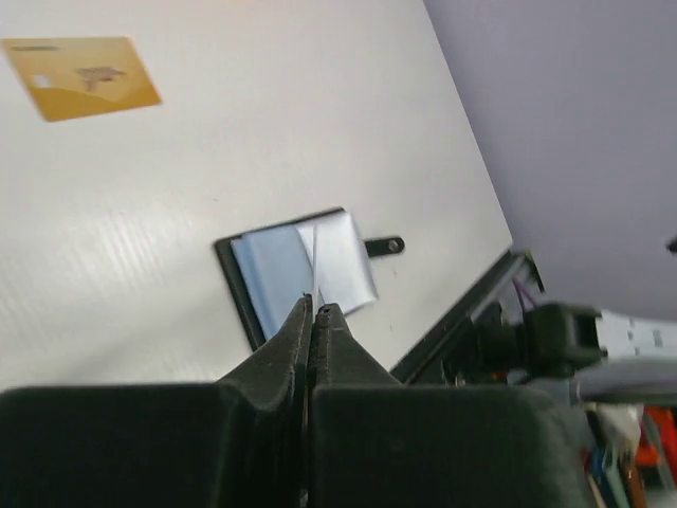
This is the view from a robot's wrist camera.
- the point at [651, 158] depth from viewpoint (centimetres): 63.9
- est. distance the point at [653, 240] to the point at [424, 356] (centimetres): 47.3
- more remote of the point at [412, 175] and the point at [49, 64]: point at [412, 175]
- the point at [651, 158] ↔ the point at [412, 175] distance (centimetres): 39.6
- the point at [653, 240] distance from viewpoint (centimetres): 67.3
- the point at [179, 359] distance to camera (centimetres): 28.3
